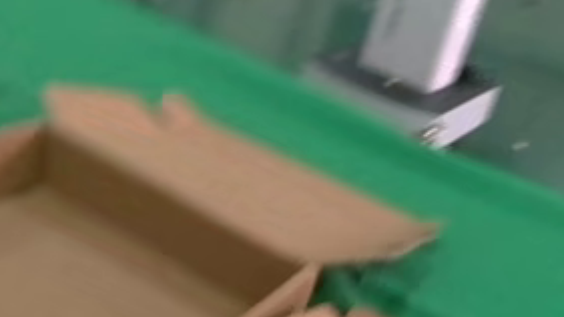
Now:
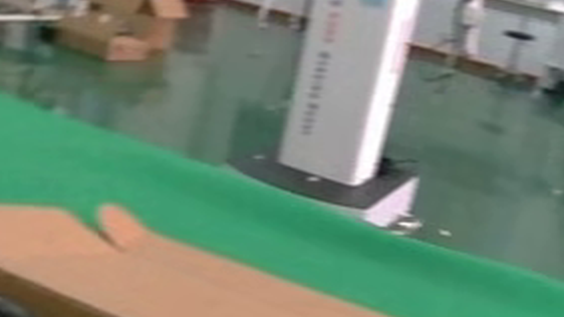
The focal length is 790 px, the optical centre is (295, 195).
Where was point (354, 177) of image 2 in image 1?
[432, 83]
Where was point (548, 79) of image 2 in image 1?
out of view
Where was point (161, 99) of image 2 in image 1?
out of view
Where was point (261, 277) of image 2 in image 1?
[289, 164]
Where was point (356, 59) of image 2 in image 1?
out of view
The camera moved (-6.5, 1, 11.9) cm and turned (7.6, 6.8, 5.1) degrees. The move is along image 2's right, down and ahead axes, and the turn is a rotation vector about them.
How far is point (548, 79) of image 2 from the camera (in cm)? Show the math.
In image 1: out of view, so can't triangulate
Depth ≈ 640.6 cm
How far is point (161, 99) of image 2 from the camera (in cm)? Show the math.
In image 1: out of view, so can't triangulate
Depth ≈ 427.6 cm
